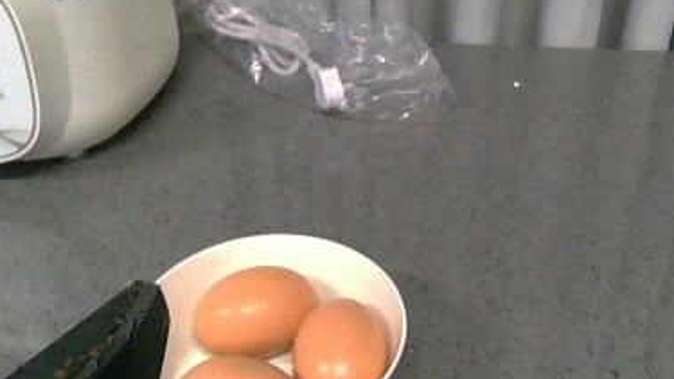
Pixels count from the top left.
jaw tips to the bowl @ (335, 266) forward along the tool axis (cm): 19.6
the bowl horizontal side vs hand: left
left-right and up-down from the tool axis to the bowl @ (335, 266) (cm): left 3.3 / down 15.6
